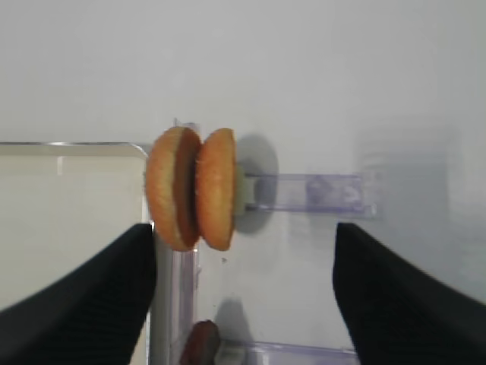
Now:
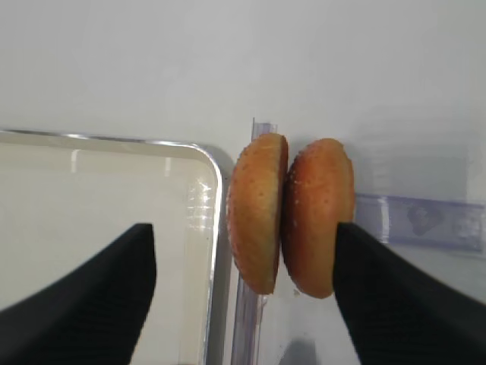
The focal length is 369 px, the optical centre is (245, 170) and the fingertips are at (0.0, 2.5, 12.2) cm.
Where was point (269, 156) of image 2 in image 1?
[170, 141]
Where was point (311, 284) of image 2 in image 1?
[211, 237]
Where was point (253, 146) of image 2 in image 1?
[161, 135]
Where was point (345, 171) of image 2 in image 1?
[229, 150]
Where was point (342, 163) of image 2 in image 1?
[227, 144]
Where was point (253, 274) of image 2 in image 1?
[164, 231]
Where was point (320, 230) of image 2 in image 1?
[210, 193]
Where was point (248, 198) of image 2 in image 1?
[153, 172]
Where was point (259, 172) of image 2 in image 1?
[161, 153]
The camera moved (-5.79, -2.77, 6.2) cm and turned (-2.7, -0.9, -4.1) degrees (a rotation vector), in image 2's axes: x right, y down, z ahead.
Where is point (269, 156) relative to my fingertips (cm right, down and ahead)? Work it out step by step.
In image 1: (170, 141)
Lens distortion: small
With the camera's turn undone = (170, 141) rotated by (2.7, 0.9, 4.1) degrees = (179, 118)
Shift in x = 179 - 269 = -90 px
Pixels from centre = 179 - 245 = -66 px
Depth = (focal length * move right - pixels from centre * move ahead) / shift = (369 * (-5.79) - (-66) * 6.2) / (-90) = (-2136.51 - (-409.2)) / (-90) = -1727.31 / (-90) = 19.2 cm
Right of the camera = (x - centre x) * depth / focal length = (269 - 245) * 19.2 / 369 = 1.2 cm
Down from the camera = (y - centre y) * depth / focal length = (156 - 170) * 19.2 / 369 = -0.7 cm
From the fingertips = (right, down, depth) - fingertips = (1.2, -0.7, 19.2) - (0.0, 2.5, 12.2) = (1.2, -3.2, 7.0) cm
If I closed now, would that point be between the fingertips? no
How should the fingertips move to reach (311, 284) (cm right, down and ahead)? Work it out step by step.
In image 1: (211, 237)
Lens distortion: small
With the camera's turn undone = (211, 237) rotated by (2.7, 0.9, 4.1) degrees = (213, 217)
Shift in x = 213 - 311 = -98 px
Pixels from centre = 213 - 245 = -32 px
Depth = (focal length * move right - pixels from centre * move ahead) / shift = (369 * (-5.79) - (-32) * 6.2) / (-98) = (-2136.51 - (-198.4)) / (-98) = -1938.11 / (-98) = 19.8 cm
Right of the camera = (x - centre x) * depth / focal length = (311 - 245) * 19.8 / 369 = 3.5 cm
Down from the camera = (y - centre y) * depth / focal length = (284 - 170) * 19.8 / 369 = 6.1 cm
From the fingertips = (right, down, depth) - fingertips = (3.5, 6.1, 19.8) - (0.0, 2.5, 12.2) = (3.5, 3.6, 7.6) cm
If I closed now, would that point be between the fingertips? no
